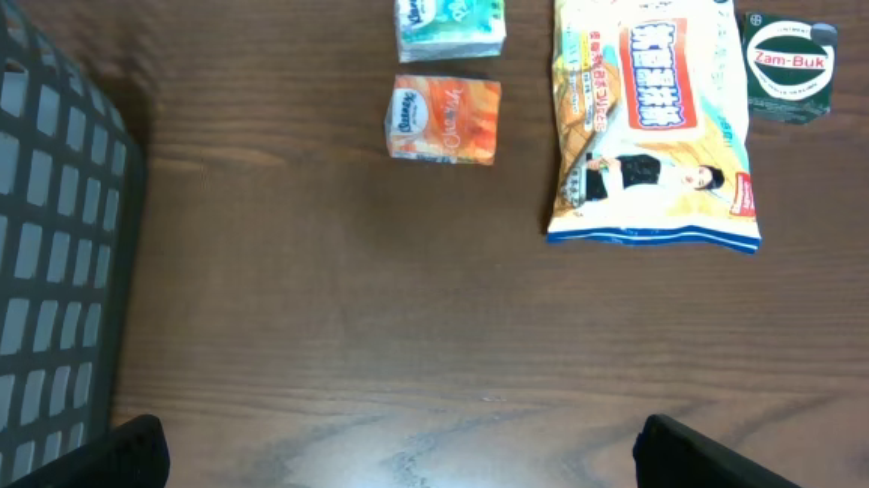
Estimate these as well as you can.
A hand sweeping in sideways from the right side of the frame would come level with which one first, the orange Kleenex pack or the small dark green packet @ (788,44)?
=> the small dark green packet
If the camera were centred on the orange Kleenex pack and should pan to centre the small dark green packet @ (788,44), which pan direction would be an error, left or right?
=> left
